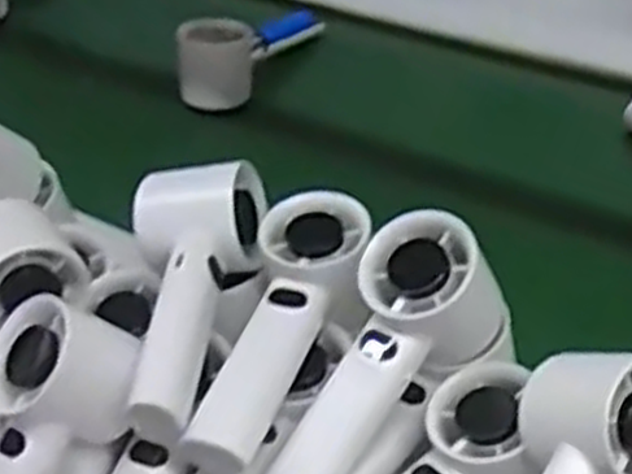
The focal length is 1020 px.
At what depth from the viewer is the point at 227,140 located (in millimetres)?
871

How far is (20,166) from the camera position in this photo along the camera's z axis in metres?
0.606

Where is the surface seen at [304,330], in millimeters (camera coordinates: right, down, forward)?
(-6, 46, 498)

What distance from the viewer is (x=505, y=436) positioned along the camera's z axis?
455 millimetres

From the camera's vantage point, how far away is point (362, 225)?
52.5 centimetres

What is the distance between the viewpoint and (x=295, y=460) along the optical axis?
0.458 meters

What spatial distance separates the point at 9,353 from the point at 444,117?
454mm

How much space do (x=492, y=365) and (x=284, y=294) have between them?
0.356 ft

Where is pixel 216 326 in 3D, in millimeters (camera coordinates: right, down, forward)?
(-50, 45, 516)

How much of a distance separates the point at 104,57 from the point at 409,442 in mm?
781

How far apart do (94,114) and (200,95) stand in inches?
15.06

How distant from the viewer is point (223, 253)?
0.520 metres

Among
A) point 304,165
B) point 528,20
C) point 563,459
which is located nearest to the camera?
point 563,459

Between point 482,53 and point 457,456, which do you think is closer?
point 457,456

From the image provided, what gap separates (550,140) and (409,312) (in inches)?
14.11

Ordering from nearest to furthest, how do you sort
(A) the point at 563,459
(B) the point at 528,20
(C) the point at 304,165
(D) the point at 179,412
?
(A) the point at 563,459, (D) the point at 179,412, (C) the point at 304,165, (B) the point at 528,20

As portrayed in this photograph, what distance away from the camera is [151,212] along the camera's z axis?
52.9cm

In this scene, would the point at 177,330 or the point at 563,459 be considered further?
the point at 177,330

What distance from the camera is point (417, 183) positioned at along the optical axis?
833mm

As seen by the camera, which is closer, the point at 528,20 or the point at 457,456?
the point at 457,456

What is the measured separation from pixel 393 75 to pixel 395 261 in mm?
403

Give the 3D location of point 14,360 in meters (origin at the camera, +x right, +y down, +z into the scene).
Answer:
(-0.140, 0.057, 0.476)

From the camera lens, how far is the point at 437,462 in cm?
46.2
